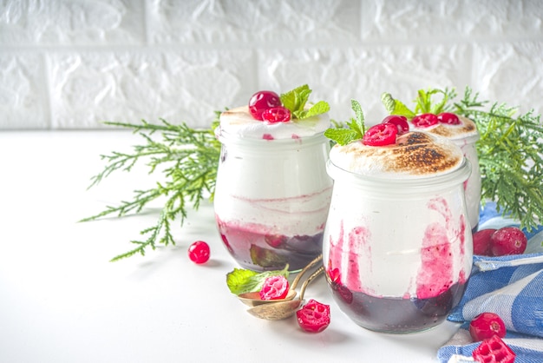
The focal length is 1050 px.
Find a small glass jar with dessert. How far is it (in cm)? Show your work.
Position in the image: (397, 228)
Opposite edges: (397, 119), (397, 331)
Span in the image = 331 - 119 = 212 px
True span ≈ 9.9 cm
Depth = focal length * true span / span in the image = 1050 * 9.9 / 212 = 49.0 cm
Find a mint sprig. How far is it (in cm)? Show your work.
Position in the image: (420, 102)
Opposite edges: (384, 107), (455, 95)
Span in the image = sqrt((455 - 384)^2 + (107 - 95)^2) = 72 px
True span ≈ 4.2 cm
Depth = focal length * true span / span in the image = 1050 * 4.2 / 72 = 61.2 cm
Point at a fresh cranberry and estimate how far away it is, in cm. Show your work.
Position in the image: (487, 326)
Opposite edges: (469, 329), (504, 324)
Span in the image = sqrt((504 - 469)^2 + (329 - 324)^2) = 35 px
True span ≈ 1.7 cm
Depth = focal length * true span / span in the image = 1050 * 1.7 / 35 = 51.0 cm
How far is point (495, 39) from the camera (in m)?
0.92
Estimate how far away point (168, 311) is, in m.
0.54
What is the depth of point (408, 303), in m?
0.50
